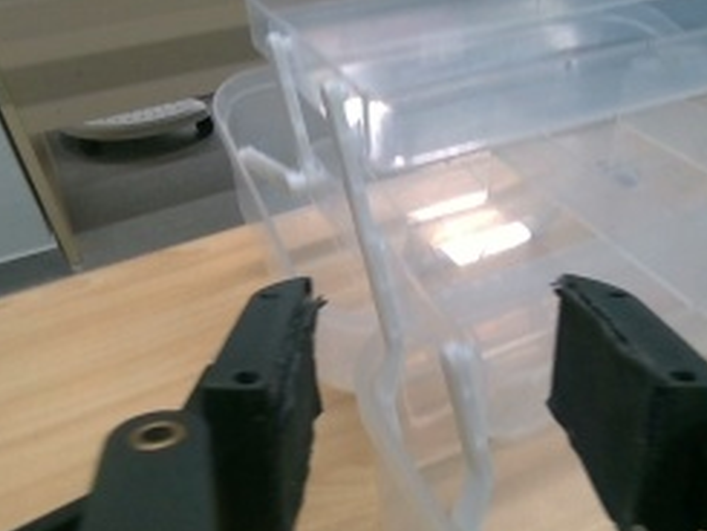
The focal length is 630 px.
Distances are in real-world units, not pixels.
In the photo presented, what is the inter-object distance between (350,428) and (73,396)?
0.535ft

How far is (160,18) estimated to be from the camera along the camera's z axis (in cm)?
129.0

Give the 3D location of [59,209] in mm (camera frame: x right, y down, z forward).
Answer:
(-655, -124, 1422)

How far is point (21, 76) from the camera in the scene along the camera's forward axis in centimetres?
123.1

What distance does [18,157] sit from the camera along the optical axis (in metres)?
1.279

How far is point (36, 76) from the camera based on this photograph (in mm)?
1243

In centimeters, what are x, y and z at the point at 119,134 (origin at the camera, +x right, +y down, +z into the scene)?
(-66.7, -37.4, 183.0)

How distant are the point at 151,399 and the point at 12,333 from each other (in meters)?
0.121

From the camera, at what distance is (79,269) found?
1.447 metres

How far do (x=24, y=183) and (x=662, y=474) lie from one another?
1434 mm

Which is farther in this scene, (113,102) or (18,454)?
(113,102)

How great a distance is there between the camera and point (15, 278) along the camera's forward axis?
1.392 meters

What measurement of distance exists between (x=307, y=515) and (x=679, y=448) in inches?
9.89

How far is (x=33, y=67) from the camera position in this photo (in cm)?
123.2

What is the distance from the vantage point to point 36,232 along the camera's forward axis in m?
1.370

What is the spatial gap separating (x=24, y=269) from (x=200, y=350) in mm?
1190

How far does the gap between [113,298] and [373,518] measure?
242mm

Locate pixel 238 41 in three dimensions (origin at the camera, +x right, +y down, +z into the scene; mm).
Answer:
(-248, -483, 1382)

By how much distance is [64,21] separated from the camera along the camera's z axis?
3.993 feet
